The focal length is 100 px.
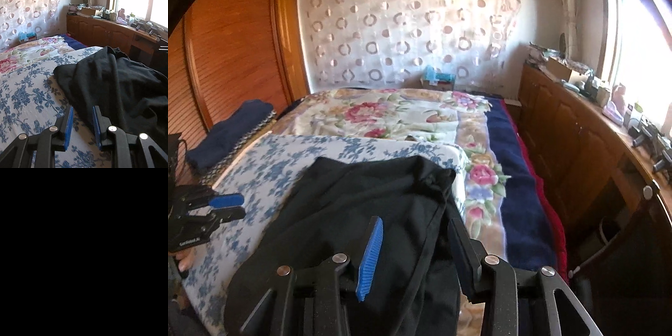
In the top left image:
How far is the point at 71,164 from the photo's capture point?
0.122 metres

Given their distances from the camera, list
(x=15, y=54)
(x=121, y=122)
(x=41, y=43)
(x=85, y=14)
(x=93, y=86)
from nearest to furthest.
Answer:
(x=121, y=122) < (x=93, y=86) < (x=15, y=54) < (x=41, y=43) < (x=85, y=14)

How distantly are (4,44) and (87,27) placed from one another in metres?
1.517

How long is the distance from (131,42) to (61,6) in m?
1.530

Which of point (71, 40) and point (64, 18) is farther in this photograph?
point (64, 18)

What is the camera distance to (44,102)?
0.205 meters

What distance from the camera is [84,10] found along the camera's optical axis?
1.457 m

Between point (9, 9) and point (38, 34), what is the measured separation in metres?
0.800

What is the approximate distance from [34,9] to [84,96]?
1.959 metres

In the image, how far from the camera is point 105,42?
4.618 feet

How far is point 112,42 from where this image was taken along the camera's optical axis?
4.309ft

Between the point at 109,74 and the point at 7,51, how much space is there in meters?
1.256

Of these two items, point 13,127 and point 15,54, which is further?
point 15,54

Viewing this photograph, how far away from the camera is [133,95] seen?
0.652 ft

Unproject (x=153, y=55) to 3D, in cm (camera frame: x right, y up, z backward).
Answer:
(53.7, 21.8, -64.6)

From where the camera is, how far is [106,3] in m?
1.412

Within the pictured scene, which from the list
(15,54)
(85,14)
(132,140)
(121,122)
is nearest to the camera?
(132,140)

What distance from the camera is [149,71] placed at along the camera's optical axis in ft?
0.795

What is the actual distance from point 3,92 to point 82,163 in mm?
251

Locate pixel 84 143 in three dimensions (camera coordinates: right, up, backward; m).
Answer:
(0.002, -0.098, -0.151)

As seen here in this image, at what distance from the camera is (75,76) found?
9.64 inches

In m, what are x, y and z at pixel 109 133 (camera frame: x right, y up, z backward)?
(0.020, -0.038, -0.072)
